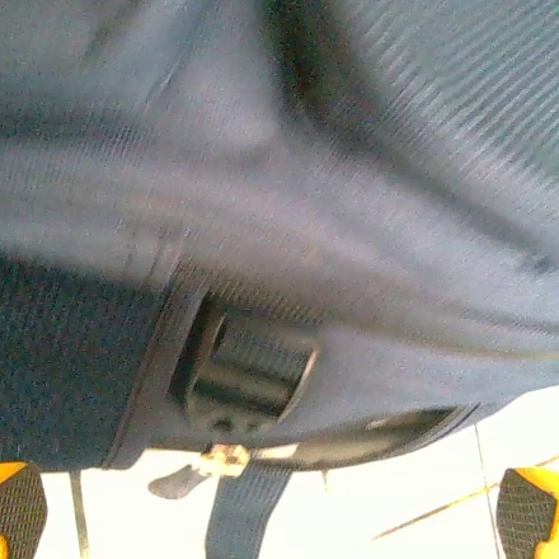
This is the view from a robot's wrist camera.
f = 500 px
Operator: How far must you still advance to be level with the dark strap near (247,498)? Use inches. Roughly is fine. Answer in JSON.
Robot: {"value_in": 3}
